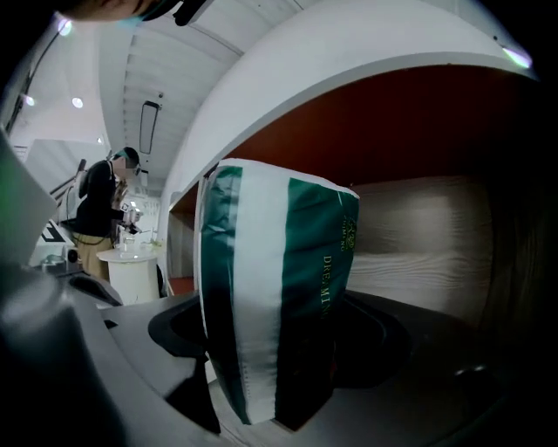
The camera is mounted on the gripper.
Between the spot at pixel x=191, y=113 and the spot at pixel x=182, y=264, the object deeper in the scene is the spot at pixel x=191, y=113.
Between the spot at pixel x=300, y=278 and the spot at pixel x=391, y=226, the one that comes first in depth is the spot at pixel x=300, y=278.
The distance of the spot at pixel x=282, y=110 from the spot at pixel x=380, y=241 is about 159 mm.
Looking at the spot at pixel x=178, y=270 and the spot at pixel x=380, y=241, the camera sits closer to the spot at pixel x=380, y=241.
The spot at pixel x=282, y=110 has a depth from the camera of 60 mm.
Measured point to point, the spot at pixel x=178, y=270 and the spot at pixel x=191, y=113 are 2122 mm apart.
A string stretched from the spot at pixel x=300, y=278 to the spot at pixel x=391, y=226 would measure 132 mm.
